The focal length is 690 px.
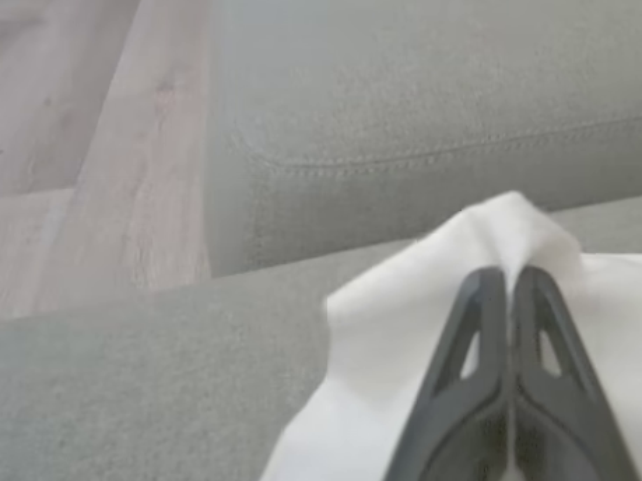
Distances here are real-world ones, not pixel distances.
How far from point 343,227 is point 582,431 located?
0.379m

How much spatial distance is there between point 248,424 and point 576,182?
0.297 metres

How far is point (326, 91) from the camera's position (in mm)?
491

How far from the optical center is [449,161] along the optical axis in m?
0.442

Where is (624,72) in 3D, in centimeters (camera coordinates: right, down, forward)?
(21.7, -12.4, 46.1)

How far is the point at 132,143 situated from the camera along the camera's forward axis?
4.109 ft

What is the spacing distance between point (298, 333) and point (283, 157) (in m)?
0.215

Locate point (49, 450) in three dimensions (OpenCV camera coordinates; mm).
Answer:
(-85, 68, 249)

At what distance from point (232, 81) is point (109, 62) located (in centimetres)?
107.7

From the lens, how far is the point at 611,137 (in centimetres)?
43.9

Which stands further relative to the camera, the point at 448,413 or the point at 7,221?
the point at 7,221

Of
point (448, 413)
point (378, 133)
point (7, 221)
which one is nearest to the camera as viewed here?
point (448, 413)

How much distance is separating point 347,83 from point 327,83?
15mm

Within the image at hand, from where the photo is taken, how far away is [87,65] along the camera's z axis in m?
1.550

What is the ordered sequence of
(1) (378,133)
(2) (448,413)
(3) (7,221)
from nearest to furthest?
1. (2) (448,413)
2. (1) (378,133)
3. (3) (7,221)

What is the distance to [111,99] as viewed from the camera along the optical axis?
1402 millimetres

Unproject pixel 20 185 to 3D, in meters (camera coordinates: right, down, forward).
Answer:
(-0.442, -0.085, 1.180)

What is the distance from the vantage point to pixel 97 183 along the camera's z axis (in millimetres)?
1158

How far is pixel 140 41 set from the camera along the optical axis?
163.1 centimetres

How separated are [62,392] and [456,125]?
0.283 meters

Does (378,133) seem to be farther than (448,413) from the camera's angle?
Yes

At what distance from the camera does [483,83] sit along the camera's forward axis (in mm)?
468
